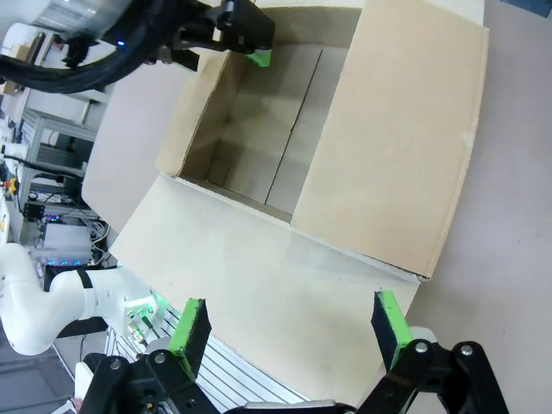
[request] What's the camera's distance to pixel (99, 253)?
[reply] 203.1 cm.
[request] Depth of pixel (323, 168) from the viewer?
[reply] 23.8 cm.
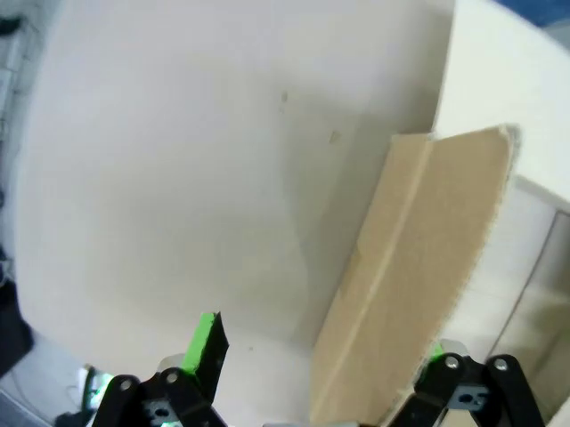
[request] What's the camera's distance to pixel (178, 314)?
[reply] 34.5 cm.
[request] Depth of pixel (208, 169) from the viewer?
[reply] 30.2 cm.
